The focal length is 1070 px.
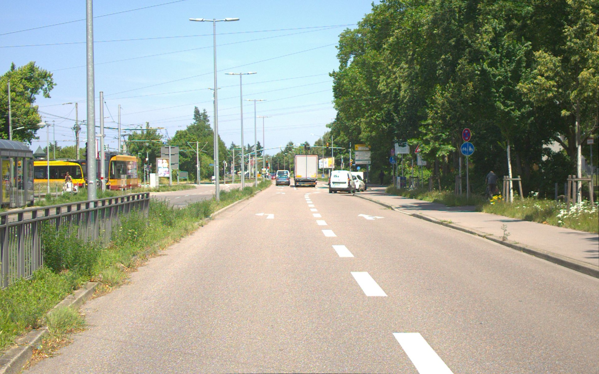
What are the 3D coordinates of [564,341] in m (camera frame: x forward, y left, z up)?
(9.80, -2.45, -1.45)

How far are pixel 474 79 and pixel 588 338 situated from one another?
51459 millimetres

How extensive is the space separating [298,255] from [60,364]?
11175mm

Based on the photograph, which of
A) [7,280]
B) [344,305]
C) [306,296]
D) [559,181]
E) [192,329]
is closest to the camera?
[192,329]

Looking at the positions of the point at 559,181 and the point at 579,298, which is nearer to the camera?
the point at 579,298

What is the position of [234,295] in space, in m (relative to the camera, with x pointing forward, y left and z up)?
(13.04, 0.77, -1.36)

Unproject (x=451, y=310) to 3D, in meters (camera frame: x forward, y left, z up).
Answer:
(11.89, -1.71, -1.41)

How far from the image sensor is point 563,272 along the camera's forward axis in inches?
647

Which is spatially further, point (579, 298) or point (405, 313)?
point (579, 298)

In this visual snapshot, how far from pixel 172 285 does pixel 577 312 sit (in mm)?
5269

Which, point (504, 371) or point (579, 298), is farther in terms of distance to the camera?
point (579, 298)

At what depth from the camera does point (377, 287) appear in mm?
14060

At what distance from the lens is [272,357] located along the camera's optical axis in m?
8.91

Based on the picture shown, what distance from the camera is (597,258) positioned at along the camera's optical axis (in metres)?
17.6

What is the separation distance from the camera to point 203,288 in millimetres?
13787

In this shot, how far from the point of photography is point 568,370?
839 centimetres

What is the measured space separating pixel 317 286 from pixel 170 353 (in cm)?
535

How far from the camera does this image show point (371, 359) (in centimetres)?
882

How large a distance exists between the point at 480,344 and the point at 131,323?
3478 mm

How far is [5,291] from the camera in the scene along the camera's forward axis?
397 inches

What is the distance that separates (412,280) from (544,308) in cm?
303

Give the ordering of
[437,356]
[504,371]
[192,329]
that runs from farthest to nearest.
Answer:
[192,329], [437,356], [504,371]

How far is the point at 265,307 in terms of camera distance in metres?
11.9
